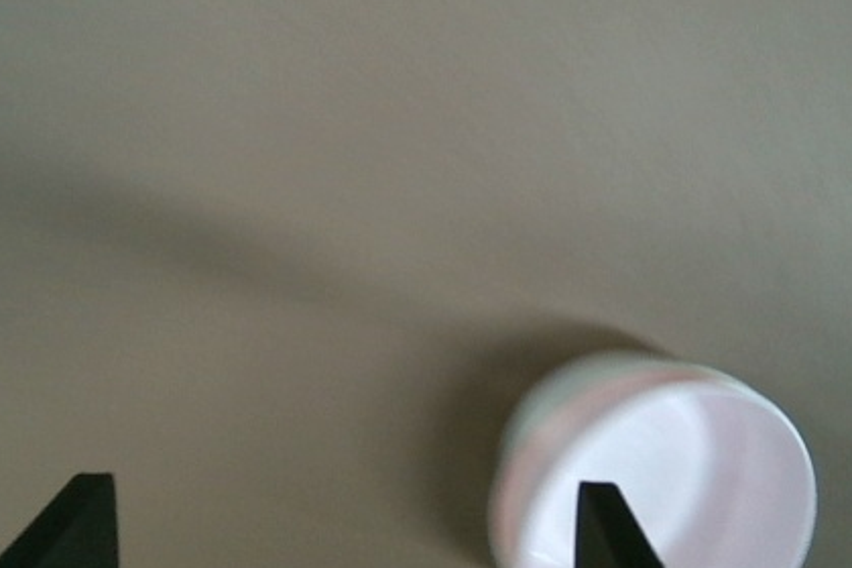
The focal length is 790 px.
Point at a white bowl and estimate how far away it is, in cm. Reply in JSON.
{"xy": [708, 463], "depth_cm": 30.9}
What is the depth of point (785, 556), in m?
0.294
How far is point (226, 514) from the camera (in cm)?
32.6
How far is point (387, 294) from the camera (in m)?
0.314
